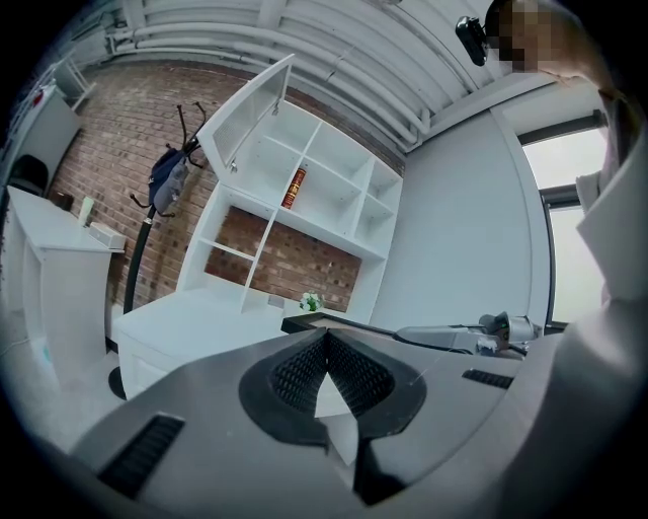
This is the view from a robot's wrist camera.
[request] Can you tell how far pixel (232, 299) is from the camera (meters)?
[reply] 0.727 metres, roughly.
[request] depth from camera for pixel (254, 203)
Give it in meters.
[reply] The camera is 0.670 metres from pixel (254, 203).
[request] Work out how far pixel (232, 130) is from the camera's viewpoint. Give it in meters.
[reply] Roughly 0.435 metres from the viewpoint.
